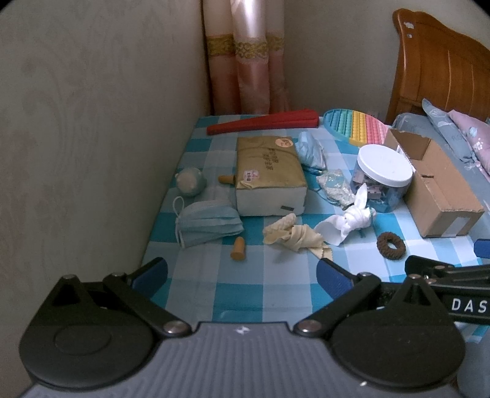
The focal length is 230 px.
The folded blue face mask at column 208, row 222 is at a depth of 28.6 cm.
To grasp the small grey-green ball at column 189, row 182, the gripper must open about 4.4 cm.
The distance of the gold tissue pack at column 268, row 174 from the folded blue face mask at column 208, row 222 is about 9.9 cm.
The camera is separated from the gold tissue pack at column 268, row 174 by 29.8 cm.
